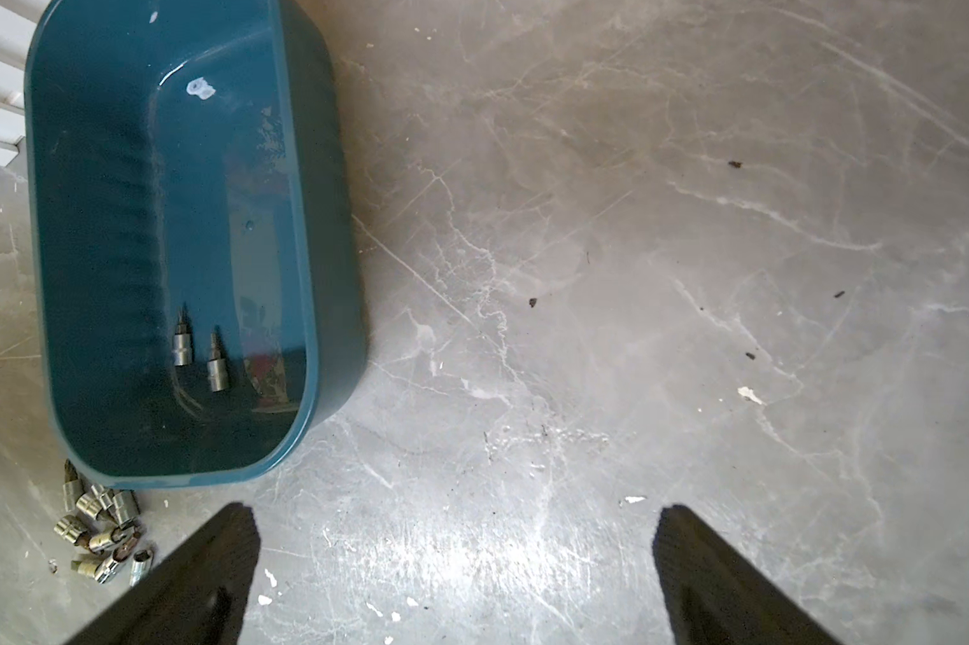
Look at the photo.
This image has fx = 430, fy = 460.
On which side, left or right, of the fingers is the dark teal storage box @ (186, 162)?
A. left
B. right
A. left
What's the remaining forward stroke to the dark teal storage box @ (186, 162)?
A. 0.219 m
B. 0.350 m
A. 0.219 m
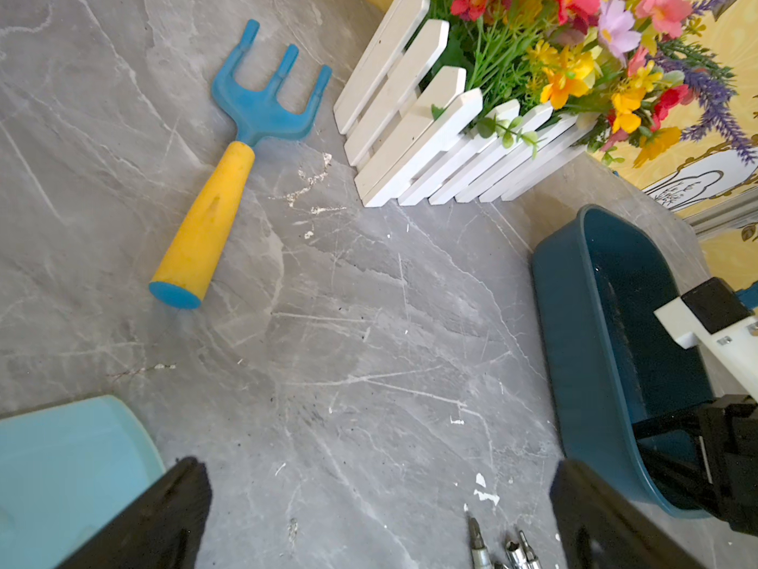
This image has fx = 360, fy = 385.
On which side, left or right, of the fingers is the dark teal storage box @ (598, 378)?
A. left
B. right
B. right
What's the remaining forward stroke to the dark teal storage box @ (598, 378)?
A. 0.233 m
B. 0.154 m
B. 0.154 m
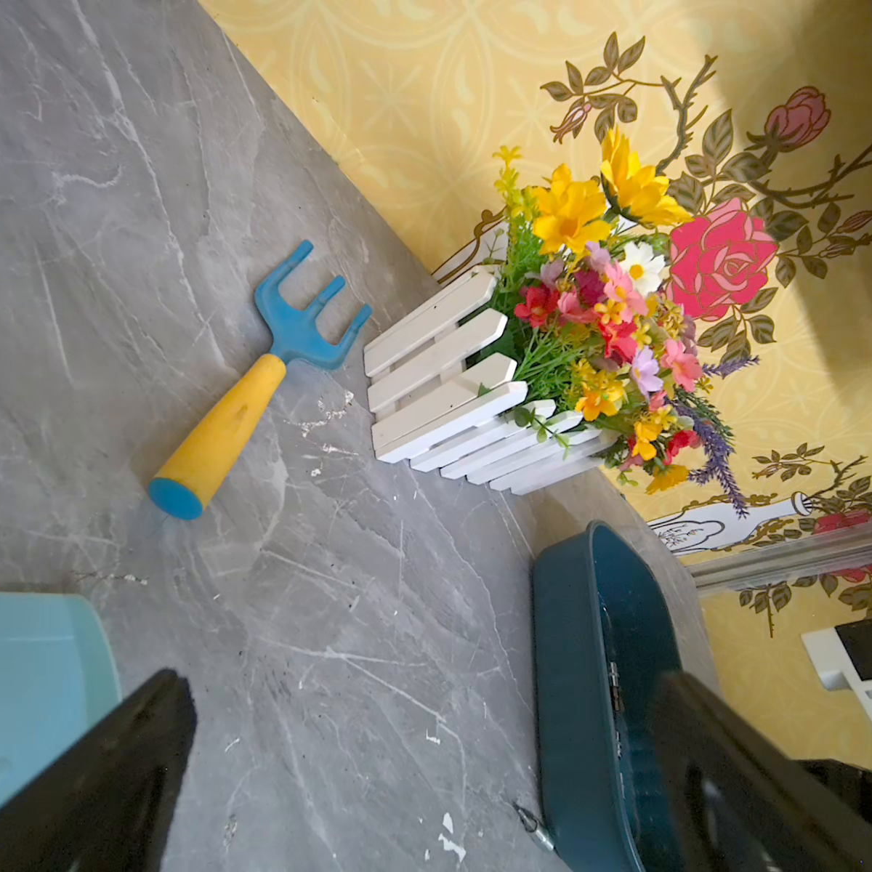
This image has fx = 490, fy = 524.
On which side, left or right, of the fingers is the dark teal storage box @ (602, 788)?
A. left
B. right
B. right
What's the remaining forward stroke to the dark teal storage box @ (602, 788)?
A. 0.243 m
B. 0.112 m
B. 0.112 m
